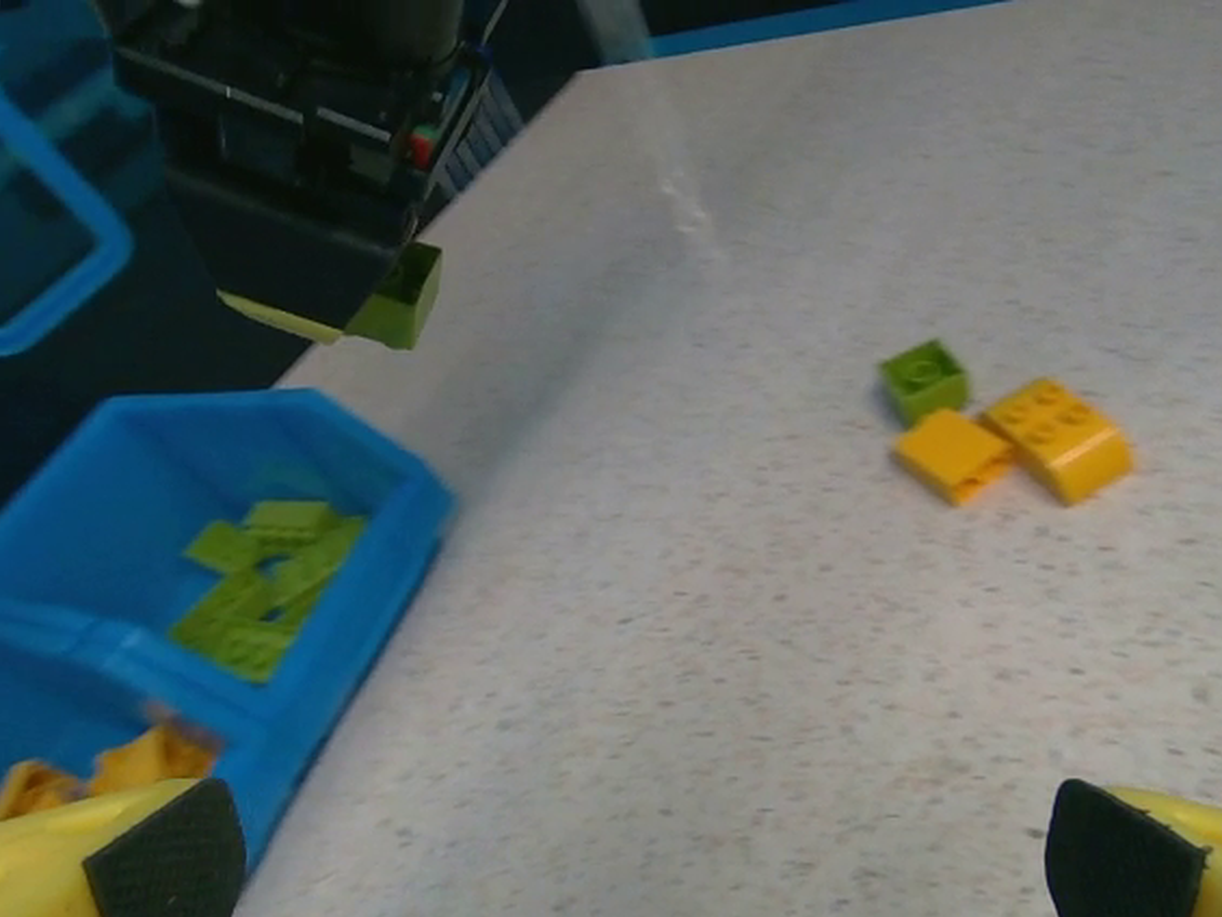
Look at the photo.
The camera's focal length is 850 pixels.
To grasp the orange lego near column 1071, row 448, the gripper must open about 3.5 cm.
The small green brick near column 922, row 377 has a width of 3.7 cm.
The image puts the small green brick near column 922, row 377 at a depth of 40.1 cm.
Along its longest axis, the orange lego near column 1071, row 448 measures 5.3 cm.
